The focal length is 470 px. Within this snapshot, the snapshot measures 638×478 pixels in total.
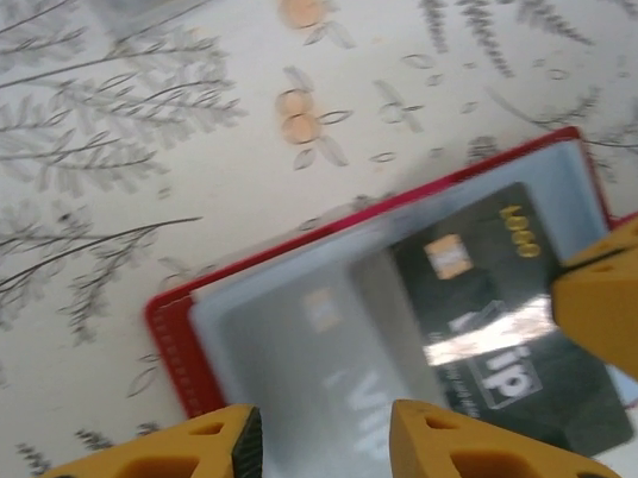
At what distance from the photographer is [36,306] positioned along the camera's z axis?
11.4 cm

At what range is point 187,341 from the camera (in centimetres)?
12.1

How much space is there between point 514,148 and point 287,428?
0.392ft

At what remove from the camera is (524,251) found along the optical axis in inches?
5.14

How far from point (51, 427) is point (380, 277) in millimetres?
93

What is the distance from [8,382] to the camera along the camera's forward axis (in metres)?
0.111

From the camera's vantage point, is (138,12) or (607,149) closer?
(138,12)

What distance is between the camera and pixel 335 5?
0.148 m

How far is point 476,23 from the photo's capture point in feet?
0.541

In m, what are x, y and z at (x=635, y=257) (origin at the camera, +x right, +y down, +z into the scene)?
(0.077, 0.005, 0.114)

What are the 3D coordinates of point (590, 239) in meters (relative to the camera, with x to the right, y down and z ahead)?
(0.094, 0.000, 0.162)

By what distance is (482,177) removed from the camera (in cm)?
15.0

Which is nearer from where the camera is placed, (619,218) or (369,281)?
(369,281)

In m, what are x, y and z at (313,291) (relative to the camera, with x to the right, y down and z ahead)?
(-0.001, 0.014, 0.128)

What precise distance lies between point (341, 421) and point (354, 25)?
0.393ft

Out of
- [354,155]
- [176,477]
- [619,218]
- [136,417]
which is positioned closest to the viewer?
[176,477]

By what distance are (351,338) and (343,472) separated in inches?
1.45

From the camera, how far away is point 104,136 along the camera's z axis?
0.123 m

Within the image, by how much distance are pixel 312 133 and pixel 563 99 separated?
0.101 m

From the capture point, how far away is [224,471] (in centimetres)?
6.4

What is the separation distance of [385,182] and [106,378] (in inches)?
3.83

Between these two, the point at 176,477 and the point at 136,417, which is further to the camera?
the point at 136,417

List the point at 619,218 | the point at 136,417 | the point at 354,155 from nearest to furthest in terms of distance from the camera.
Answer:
the point at 136,417 → the point at 354,155 → the point at 619,218
